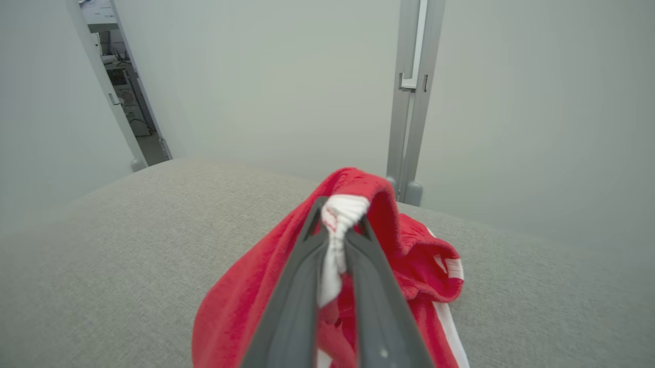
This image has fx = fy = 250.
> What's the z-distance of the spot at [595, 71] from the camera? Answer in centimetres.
Approximately 40.3 cm
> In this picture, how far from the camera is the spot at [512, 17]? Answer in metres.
Approximately 0.422 m
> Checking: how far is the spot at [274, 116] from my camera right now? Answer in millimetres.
Approximately 758 mm
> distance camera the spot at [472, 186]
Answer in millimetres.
Approximately 594 mm
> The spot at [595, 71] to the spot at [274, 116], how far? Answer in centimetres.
Approximately 70.6 cm
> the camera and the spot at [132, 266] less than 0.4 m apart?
Yes
